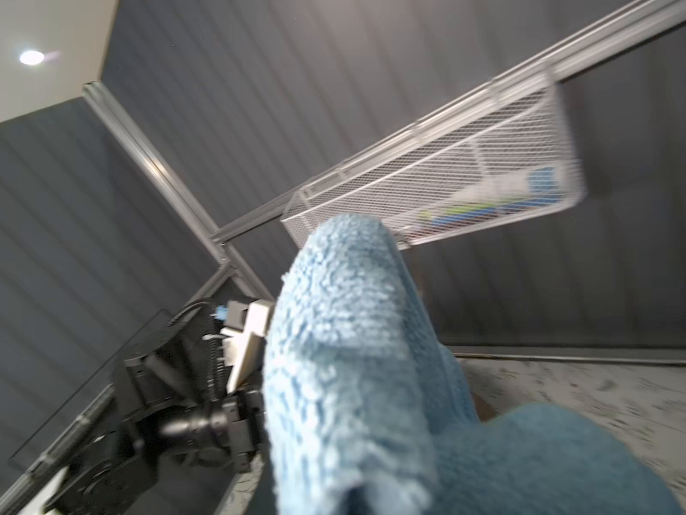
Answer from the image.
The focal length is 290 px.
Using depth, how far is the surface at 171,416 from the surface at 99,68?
0.778 metres
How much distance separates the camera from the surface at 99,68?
0.616 metres
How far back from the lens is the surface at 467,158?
0.355 metres
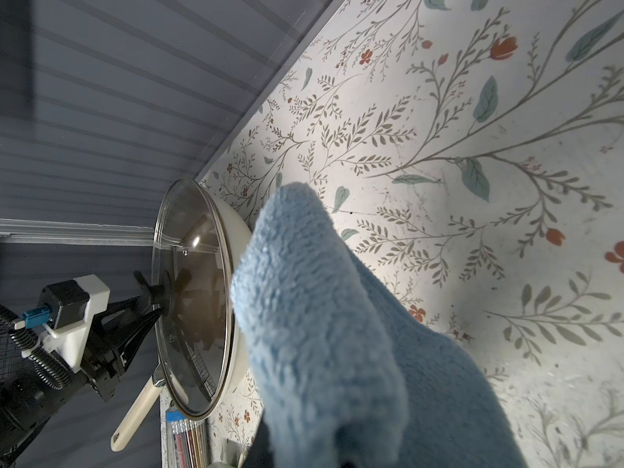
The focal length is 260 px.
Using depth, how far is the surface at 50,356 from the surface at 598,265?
0.445 metres
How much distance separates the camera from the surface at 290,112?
0.365 metres
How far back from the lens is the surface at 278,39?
0.372 metres
